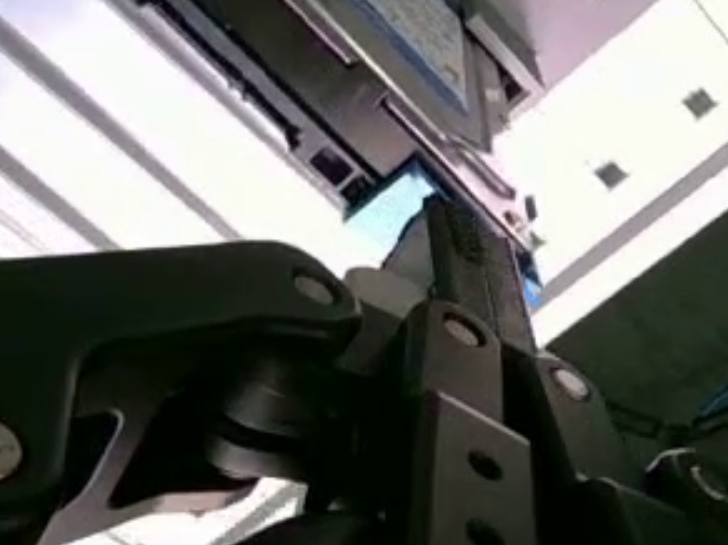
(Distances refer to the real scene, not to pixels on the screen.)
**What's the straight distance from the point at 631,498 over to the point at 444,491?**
2.4 centimeters.

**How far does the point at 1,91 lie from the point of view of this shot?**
36.0 centimeters.

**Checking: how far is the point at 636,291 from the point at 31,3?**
106.2 centimeters.

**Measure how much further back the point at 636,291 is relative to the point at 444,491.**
120.4 centimeters.

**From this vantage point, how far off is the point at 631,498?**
9.8 centimeters.

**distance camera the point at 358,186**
20.5 centimeters.

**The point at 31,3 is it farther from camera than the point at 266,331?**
Yes.

